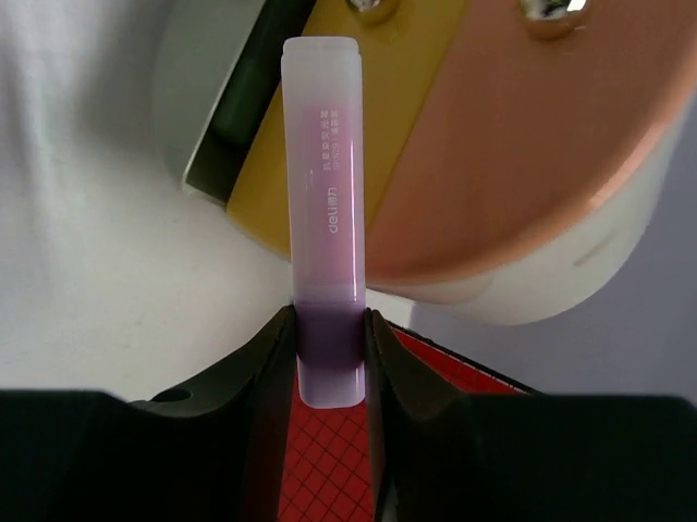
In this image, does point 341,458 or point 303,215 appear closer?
point 303,215

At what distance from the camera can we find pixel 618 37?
13.3 centimetres

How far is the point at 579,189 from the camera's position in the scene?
0.130m

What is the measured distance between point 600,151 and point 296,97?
93 millimetres

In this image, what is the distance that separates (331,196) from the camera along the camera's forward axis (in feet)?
0.414

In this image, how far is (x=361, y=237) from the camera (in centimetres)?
13.2

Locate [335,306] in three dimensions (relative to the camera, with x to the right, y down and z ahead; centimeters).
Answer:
(-0.4, 1.2, 13.3)

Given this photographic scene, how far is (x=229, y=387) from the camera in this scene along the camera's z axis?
7.8cm

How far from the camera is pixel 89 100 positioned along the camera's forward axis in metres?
0.225

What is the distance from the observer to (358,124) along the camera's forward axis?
127 millimetres

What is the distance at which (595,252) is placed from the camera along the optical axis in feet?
0.597

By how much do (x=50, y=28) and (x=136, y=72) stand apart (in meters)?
0.043

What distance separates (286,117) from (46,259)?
0.628ft

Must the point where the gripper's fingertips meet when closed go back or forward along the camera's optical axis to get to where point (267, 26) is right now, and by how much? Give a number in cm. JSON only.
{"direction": "forward", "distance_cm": 3.6}

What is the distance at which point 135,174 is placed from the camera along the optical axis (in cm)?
25.8

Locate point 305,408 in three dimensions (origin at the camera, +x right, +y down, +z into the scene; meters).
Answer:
(-0.038, 0.125, 0.376)

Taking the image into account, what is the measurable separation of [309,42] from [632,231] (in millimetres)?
177

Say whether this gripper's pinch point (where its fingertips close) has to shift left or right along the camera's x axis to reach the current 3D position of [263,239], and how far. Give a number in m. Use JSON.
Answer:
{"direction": "left", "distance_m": 0.034}

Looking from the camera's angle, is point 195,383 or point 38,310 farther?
point 38,310

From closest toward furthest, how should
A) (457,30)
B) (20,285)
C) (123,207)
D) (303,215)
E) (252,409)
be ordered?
(252,409), (303,215), (457,30), (20,285), (123,207)

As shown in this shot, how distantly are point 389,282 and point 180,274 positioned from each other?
200 mm

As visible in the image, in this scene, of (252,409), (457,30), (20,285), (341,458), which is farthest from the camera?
(341,458)

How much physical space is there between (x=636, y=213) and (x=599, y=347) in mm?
378

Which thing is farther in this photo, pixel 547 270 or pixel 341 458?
pixel 341 458

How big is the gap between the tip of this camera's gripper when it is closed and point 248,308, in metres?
0.239

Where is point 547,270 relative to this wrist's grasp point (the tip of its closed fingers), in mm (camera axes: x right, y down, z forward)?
(85, -15, 18)

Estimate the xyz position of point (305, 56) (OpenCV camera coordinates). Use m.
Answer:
(-0.012, -0.060, 0.120)
